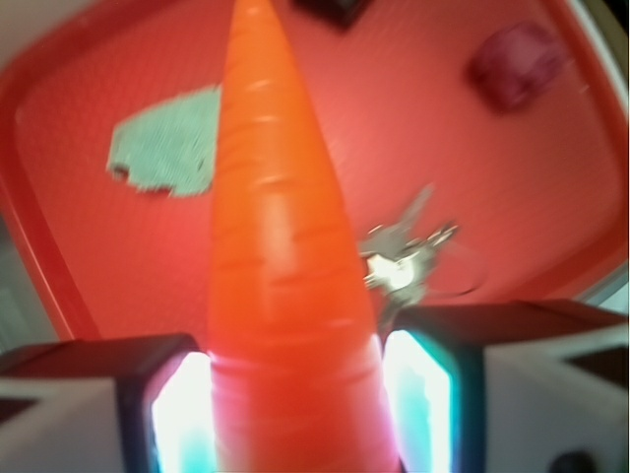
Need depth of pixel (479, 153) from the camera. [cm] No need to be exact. 21
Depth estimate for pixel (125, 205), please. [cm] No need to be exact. 20
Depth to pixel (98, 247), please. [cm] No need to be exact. 20
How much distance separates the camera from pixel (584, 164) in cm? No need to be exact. 21
